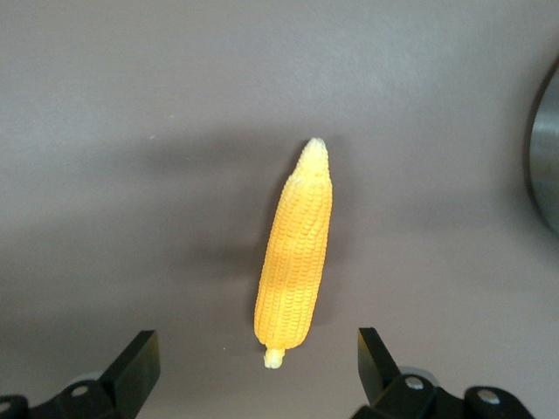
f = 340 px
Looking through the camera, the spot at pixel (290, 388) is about 348 mm away.
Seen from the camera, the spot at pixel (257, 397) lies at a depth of 352 mm.
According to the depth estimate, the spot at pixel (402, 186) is 281 mm from the camera.
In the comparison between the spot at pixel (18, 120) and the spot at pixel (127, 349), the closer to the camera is the spot at pixel (127, 349).
